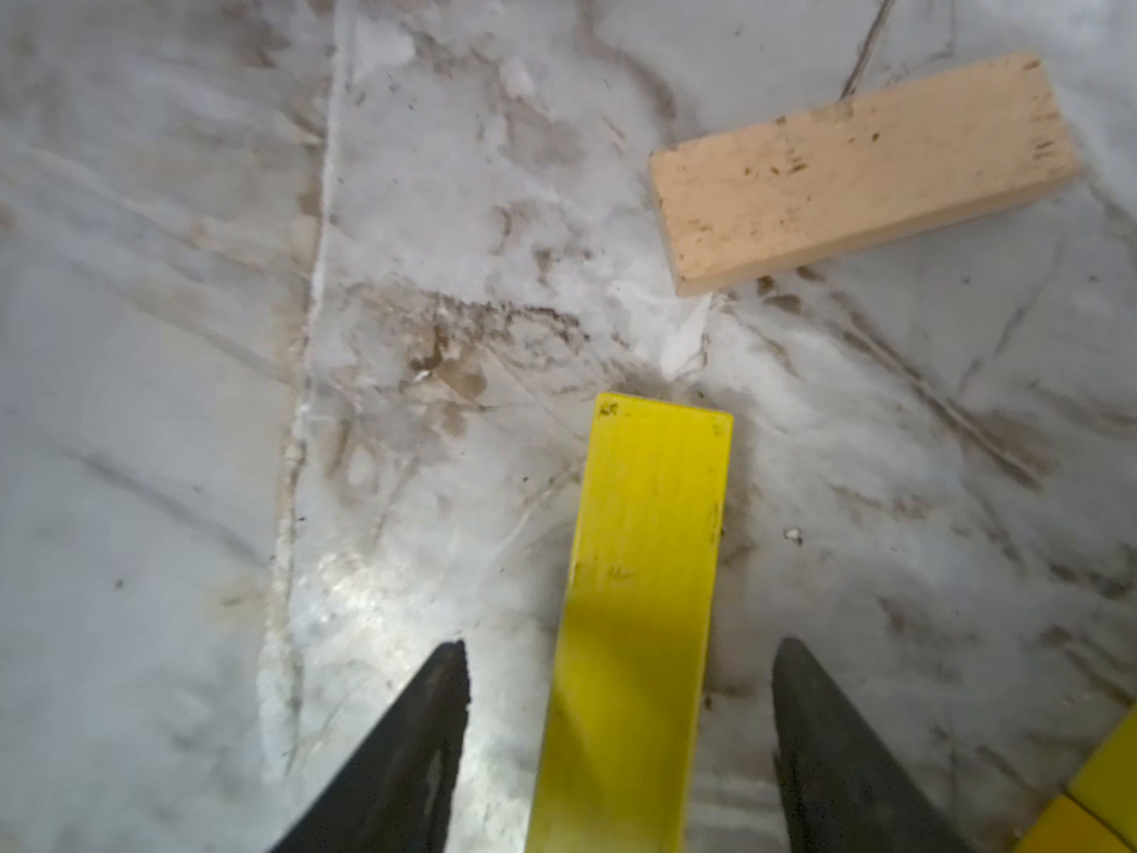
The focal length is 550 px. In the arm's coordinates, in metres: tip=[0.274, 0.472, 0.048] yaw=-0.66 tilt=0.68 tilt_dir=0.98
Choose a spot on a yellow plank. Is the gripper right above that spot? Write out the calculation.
Yellow plank: at (643, 593)
Where the gripper would land: (628, 654)
Error right in the picture ≈ 0.003 m
Error up in the picture ≈ 0.011 m
Picture right, in the arm's axes = (cos(yaw), sin(yaw)) = (cos(-0.66), sin(-0.66)) = (0.790, -0.613)
Picture up, in the arm's axes = (-sin(yaw), cos(yaw)) = (0.613, 0.790)
Move = error right × picture right + error up × picture up = 0.003 × (0.790, -0.613) + 0.011 × (0.613, 0.790) = (0.009, 0.007) m
Goal = tip + move = (0.274, 0.472) + (0.009, 0.007) = (0.283, 0.479) m
Length of the move = √(0.009² + 0.007²) = 0.011 m
Lined up (within 0.02 m)? 0.011 < 0.02, so yes
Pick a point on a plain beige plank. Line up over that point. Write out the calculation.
Plain beige plank: at (864, 172)
Where the gripper would land: (628, 654)
Error right in the picture ≈ 0.051 m
Error up in the picture ≈ 0.093 m
Picture right, in the arm's axes = (cos(yaw), sin(yaw)) = (cos(-0.66), sin(-0.66)) = (0.790, -0.613)
Picture up, in the arm's axes = (-sin(yaw), cos(yaw)) = (0.613, 0.790)
Move = error right × picture right + error up × picture up = 0.051 × (0.790, -0.613) + 0.093 × (0.613, 0.790) = (0.097, 0.042) m
Goal = tip + move = (0.274, 0.472) + (0.097, 0.042) = (0.371, 0.514) m
Length of the move = √(0.097² + 0.042²) = 0.106 m
Already lined up (within 0.02 m)? 0.106 ≥ 0.02, so no
